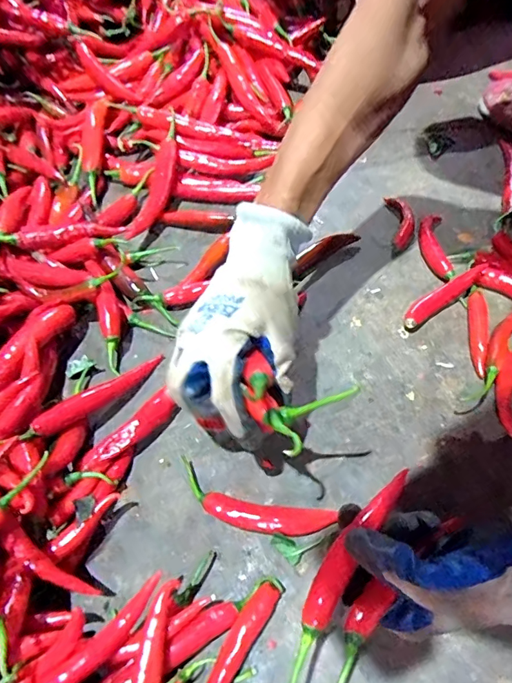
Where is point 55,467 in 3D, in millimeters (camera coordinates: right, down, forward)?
(-159, 102, 367)

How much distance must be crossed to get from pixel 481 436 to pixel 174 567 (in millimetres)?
284

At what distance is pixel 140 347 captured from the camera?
0.465 metres

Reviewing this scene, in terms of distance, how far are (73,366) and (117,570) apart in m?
0.199

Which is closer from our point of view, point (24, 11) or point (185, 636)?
point (185, 636)

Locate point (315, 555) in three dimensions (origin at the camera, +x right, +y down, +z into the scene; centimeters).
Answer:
(4.7, 17.0, 33.8)

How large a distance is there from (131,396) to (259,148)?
0.342 meters

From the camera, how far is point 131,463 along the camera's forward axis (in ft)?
1.297

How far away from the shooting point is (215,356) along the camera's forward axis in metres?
0.306

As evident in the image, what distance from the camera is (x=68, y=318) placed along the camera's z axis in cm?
45.5

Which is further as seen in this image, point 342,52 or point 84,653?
point 342,52

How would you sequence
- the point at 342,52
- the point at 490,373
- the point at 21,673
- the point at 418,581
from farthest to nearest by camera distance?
the point at 490,373, the point at 342,52, the point at 21,673, the point at 418,581

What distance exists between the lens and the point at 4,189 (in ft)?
1.846

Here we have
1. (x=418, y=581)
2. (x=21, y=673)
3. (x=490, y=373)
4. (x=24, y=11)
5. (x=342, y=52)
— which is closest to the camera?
(x=418, y=581)

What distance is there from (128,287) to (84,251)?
2.01 inches

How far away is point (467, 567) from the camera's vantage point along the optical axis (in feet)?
0.813

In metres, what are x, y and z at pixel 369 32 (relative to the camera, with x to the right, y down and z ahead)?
(0.079, -0.207, 0.330)

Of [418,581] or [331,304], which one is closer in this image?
[418,581]

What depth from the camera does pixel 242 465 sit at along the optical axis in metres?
0.388

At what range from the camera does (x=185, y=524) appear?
366 mm

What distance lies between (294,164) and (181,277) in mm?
209

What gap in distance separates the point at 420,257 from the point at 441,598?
359mm

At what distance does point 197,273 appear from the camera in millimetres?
488
